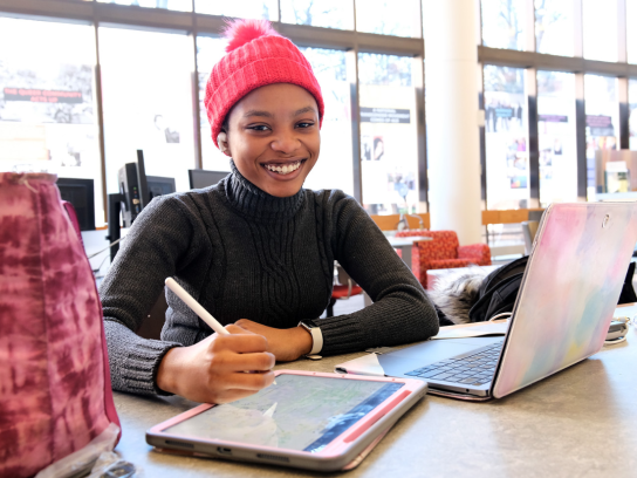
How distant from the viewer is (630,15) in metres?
10.0

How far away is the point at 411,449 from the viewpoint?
54 centimetres

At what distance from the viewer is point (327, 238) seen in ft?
4.42

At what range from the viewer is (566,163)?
953cm

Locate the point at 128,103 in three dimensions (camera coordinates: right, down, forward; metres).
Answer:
(-2.18, -1.55, 6.56)

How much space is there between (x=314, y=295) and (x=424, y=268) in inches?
164

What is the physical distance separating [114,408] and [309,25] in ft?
25.1

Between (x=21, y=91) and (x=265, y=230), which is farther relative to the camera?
(x=21, y=91)

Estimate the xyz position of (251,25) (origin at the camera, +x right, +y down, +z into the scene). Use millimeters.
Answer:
(-152, -482, 1294)

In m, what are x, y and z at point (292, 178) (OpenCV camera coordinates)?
(-0.06, -0.13, 1.22)

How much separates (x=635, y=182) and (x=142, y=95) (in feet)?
23.8

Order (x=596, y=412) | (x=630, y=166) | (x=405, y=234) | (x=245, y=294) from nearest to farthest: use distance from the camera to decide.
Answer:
(x=596, y=412) → (x=245, y=294) → (x=405, y=234) → (x=630, y=166)

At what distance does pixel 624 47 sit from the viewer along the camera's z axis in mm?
9885

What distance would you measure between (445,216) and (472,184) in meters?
0.49

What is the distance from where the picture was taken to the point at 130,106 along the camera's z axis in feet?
21.6

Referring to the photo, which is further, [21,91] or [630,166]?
[630,166]

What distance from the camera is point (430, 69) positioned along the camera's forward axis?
6918 millimetres

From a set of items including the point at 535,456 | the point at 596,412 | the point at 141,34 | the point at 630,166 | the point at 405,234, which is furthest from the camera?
the point at 630,166

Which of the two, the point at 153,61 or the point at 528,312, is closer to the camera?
the point at 528,312

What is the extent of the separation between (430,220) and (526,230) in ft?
11.0

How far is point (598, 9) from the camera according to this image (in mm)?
9687

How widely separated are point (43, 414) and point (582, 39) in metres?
10.7

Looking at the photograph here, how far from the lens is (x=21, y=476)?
441mm
